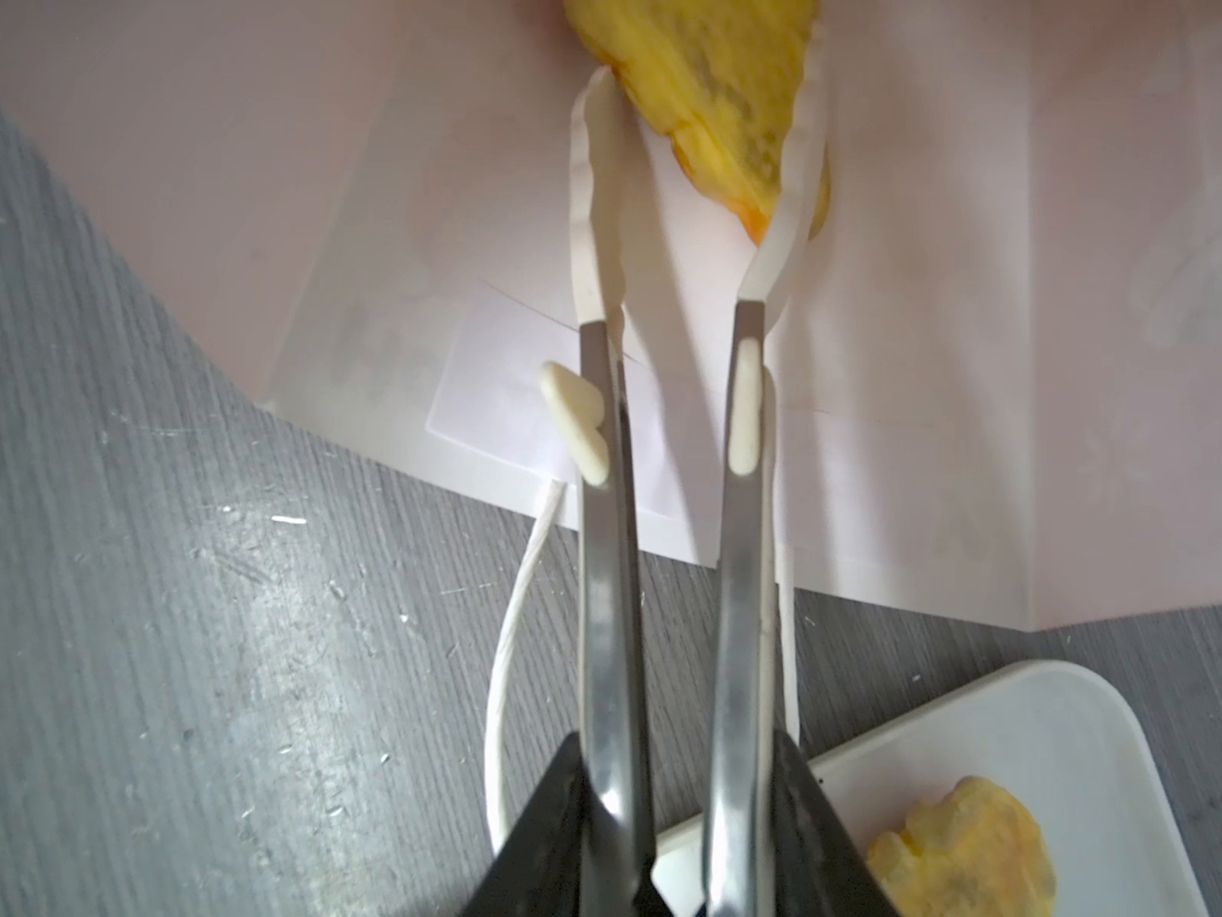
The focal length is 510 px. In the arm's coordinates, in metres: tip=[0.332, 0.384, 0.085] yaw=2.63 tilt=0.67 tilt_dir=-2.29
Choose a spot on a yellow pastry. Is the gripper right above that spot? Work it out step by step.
Yellow pastry: at (703, 59)
Going straight down, the gripper lands at: (672, 757)
Offset right in the image ≈ 0.013 m
Offset up in the image ≈ 0.163 m
Image right, in the arm's axes = (cos(yaw), sin(yaw)) = (cos(2.63), sin(2.63)) = (-0.872, 0.490)
Image up, in the arm's axes = (-sin(yaw), cos(yaw)) = (-0.490, -0.872)
Move = offset right × image right + offset up × image up = 0.013 × (-0.872, 0.490) + 0.163 × (-0.490, -0.872) = (-0.091, -0.136) m
Target = tip + move = (0.332, 0.384) + (-0.091, -0.136) = (0.241, 0.248) m
Length of the move = √((-0.091)² + (-0.136)²) = 0.164 m
Lined up (within 0.02 m)? 0.164 ≥ 0.02, so no
